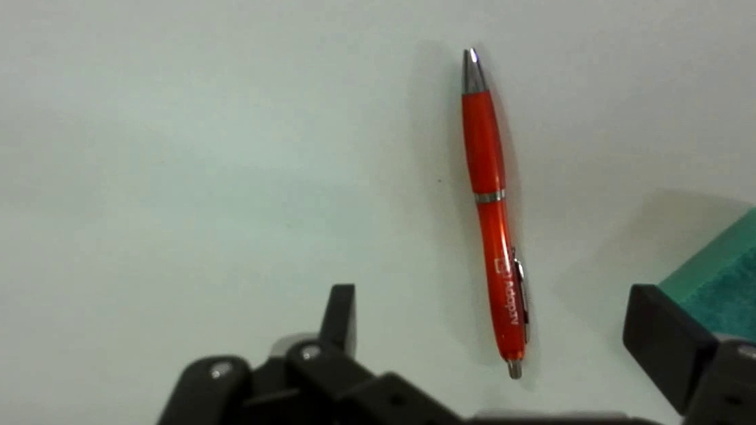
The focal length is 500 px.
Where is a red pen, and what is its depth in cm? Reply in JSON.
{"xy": [504, 270], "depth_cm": 20.6}
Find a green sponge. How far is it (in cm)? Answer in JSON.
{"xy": [750, 285], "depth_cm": 19.2}
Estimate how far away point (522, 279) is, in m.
0.21
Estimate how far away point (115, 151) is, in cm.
21.4
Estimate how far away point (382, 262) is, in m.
0.22
